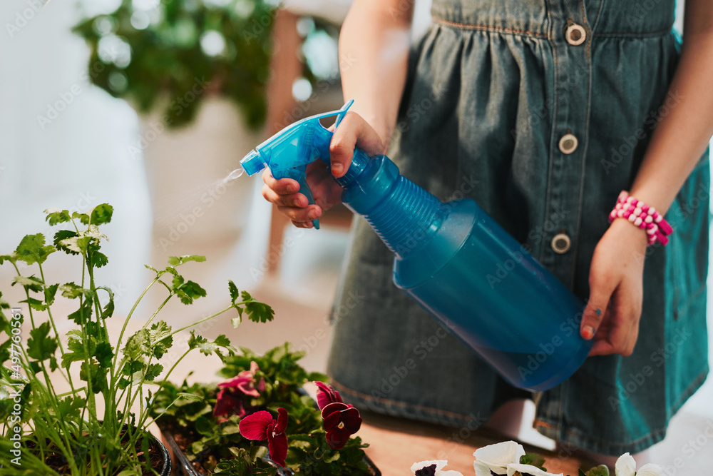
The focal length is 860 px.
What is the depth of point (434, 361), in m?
0.844
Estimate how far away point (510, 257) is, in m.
0.677
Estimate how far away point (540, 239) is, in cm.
78.5
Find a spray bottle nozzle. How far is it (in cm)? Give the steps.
Location: (296, 150)
Edge pixels: (250, 175), (353, 102)
Size in the image = √((353 - 250)² + (175 - 102)²) = 126 px
Physical size ≈ 8.8 cm
Depth = focal length · physical size / size in the image = 860 · 8.8 / 126 = 60.1 cm
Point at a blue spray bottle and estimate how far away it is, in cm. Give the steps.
Location: (448, 260)
Edge pixels: (283, 129), (580, 363)
Size in the image = √((580 - 283)² + (363 - 129)²) = 378 px
Physical size ≈ 29.1 cm
Depth = focal length · physical size / size in the image = 860 · 29.1 / 378 = 66.2 cm
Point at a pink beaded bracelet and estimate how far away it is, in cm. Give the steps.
Location: (642, 218)
Edge pixels: (617, 200), (668, 235)
Size in the image = √((668 - 617)² + (235 - 200)²) = 62 px
Physical size ≈ 5.2 cm
Depth = focal length · physical size / size in the image = 860 · 5.2 / 62 = 72.1 cm
